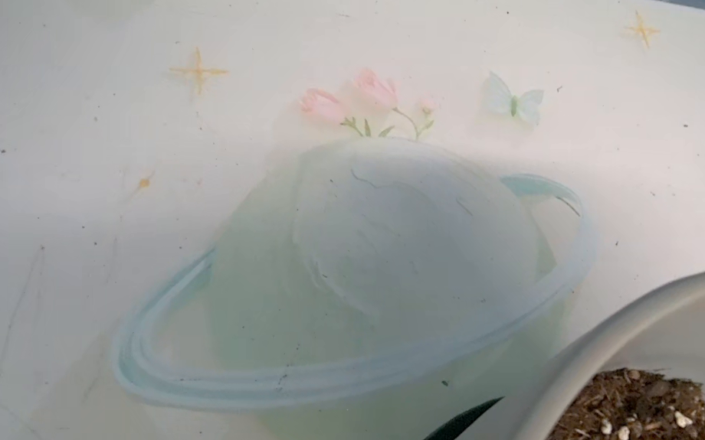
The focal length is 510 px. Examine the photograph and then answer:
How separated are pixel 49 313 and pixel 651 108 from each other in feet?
1.285

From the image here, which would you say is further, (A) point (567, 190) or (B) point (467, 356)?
(A) point (567, 190)

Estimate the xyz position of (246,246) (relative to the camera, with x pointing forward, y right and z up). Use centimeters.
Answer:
(28.9, -5.3, -1.6)

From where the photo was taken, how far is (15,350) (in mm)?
257

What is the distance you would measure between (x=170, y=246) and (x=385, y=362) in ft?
0.394

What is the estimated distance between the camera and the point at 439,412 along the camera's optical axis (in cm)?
25.0

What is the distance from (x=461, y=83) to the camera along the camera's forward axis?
1.181ft

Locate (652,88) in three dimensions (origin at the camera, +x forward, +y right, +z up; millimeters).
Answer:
(379, 227, 94)

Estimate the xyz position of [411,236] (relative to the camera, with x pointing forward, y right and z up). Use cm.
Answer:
(29.9, 3.5, -1.0)

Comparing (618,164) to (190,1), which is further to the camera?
(190,1)

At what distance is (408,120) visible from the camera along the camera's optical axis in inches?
13.38

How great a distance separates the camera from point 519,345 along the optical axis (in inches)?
10.68

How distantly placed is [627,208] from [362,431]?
223mm

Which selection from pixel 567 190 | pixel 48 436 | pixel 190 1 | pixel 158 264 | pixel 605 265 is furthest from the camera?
pixel 190 1

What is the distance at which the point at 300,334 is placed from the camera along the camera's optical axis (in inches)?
10.50

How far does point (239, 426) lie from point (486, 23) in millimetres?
303

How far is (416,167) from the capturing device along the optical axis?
32.3 centimetres

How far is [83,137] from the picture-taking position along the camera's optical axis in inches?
12.30

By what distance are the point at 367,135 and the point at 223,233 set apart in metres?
0.101

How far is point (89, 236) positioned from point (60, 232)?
0.040ft

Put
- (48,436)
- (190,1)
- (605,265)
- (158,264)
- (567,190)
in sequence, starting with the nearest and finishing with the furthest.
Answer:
(48,436) → (158,264) → (605,265) → (567,190) → (190,1)

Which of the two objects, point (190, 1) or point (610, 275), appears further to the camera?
point (190, 1)

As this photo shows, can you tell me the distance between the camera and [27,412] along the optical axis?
0.243m
